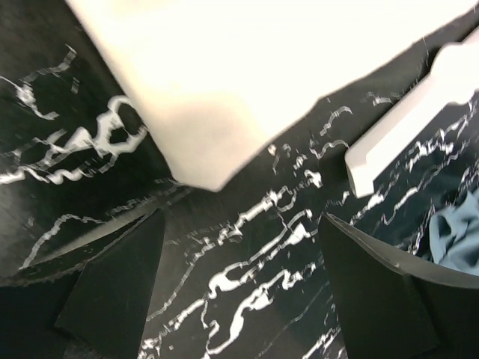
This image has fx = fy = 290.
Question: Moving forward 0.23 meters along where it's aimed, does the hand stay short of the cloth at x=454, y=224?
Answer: No

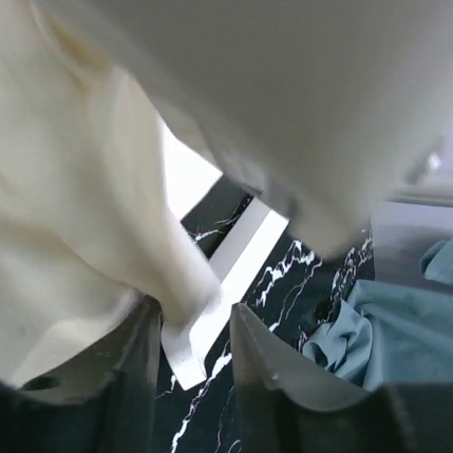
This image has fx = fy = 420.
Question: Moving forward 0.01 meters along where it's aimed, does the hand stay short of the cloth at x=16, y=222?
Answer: Yes

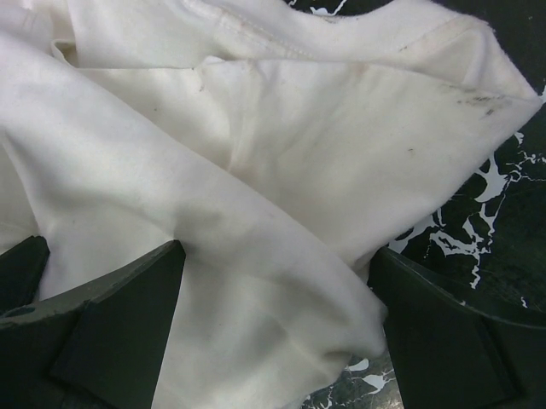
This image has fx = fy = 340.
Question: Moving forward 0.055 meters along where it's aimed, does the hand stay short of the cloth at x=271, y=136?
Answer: No

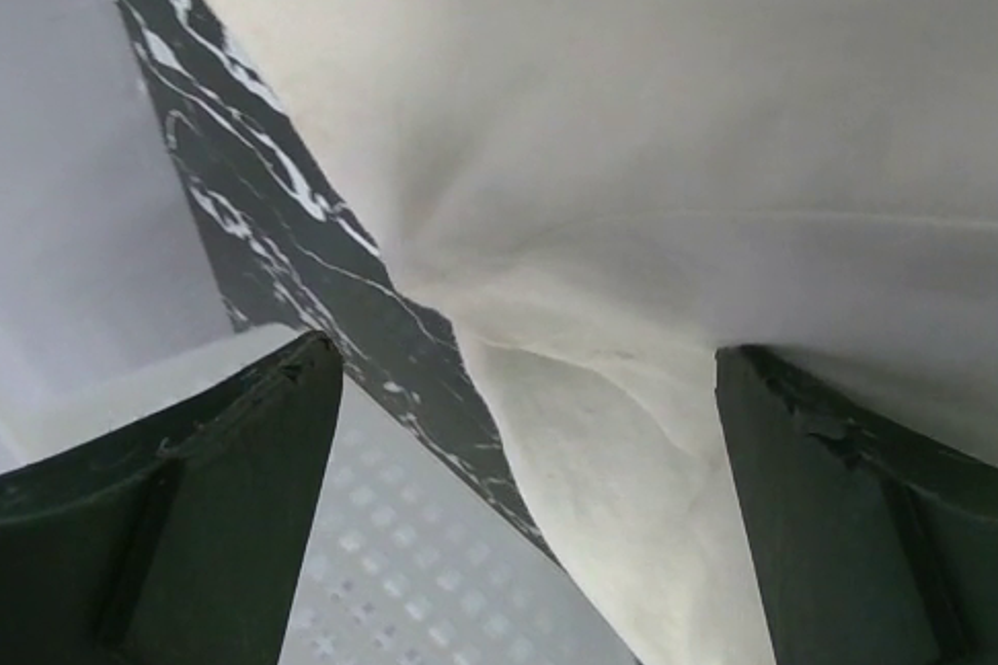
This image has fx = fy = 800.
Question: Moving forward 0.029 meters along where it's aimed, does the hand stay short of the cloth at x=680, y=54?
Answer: No

